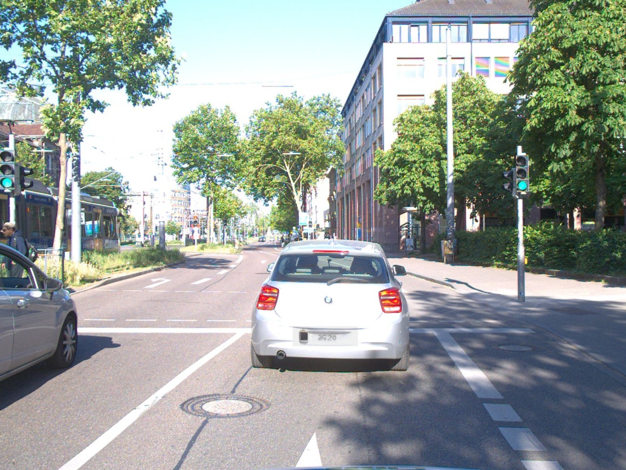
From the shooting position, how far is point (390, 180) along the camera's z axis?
37360mm

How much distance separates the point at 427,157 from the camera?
1411 inches

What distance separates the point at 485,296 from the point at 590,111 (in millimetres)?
9386

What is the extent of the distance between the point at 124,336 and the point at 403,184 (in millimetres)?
28282

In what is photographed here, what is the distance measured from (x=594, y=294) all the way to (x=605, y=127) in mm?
8767

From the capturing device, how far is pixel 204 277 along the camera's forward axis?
2328cm

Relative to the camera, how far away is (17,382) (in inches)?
252

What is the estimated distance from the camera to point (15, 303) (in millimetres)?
5719

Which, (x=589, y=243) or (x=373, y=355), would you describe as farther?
(x=589, y=243)

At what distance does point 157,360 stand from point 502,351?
14.5 ft

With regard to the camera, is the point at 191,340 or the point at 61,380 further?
the point at 191,340

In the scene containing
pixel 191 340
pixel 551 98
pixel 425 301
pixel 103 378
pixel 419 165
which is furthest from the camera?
pixel 419 165

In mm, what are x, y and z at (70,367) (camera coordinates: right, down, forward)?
(-2664, 1389, 7092)

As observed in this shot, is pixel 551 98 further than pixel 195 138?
No

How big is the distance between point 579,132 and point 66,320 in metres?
18.1

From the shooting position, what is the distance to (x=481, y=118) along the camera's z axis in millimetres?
34948

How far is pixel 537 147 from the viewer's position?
22.0 metres

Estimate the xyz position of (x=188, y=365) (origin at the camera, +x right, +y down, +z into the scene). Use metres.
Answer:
(-1.41, 1.42, 7.28)

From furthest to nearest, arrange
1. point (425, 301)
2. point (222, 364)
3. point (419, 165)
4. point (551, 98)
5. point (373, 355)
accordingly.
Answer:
point (419, 165), point (551, 98), point (425, 301), point (222, 364), point (373, 355)

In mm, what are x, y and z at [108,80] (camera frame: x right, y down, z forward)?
(-5809, -4166, 18201)

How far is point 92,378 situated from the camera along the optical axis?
21.8ft

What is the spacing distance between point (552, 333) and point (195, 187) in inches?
2203

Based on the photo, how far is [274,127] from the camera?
76.8m
